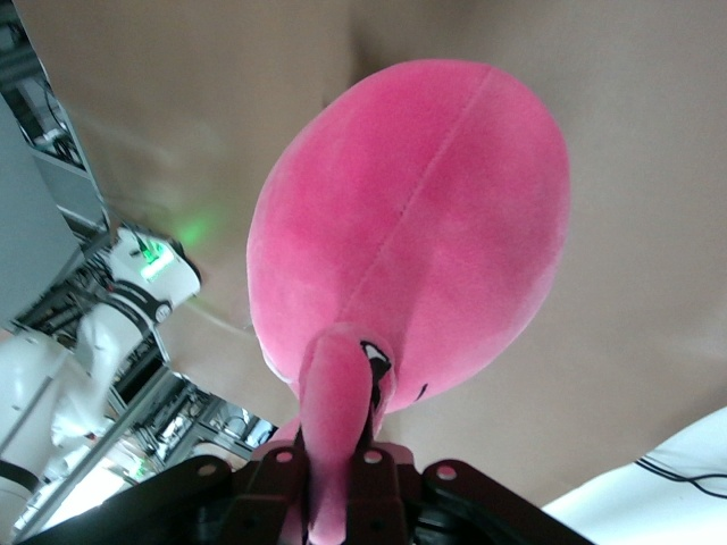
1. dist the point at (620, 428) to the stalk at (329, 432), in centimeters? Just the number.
81.0
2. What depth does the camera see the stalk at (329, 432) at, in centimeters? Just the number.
12.4
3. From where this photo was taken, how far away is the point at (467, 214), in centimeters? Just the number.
17.4
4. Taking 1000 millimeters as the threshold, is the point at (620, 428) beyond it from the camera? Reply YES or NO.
NO
